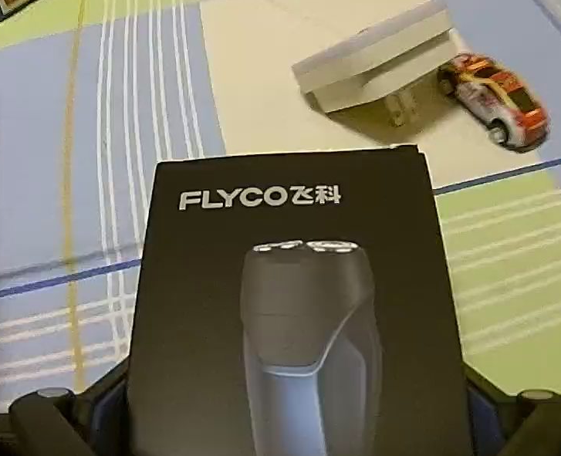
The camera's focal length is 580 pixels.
Work out how far the point at x=539, y=166 is from the black shaver box near x=298, y=323. Give it in metres. Answer in a sentence.
That's roughly 0.186 m.
which of the point at x=168, y=84 and the black shaver box near x=298, y=323 does the camera see from farther away
Answer in a sentence.
The point at x=168, y=84 is the farther one.
The point at x=539, y=166 — depth? Give it in metres. Tell me briefly.
Depth: 0.258 m.
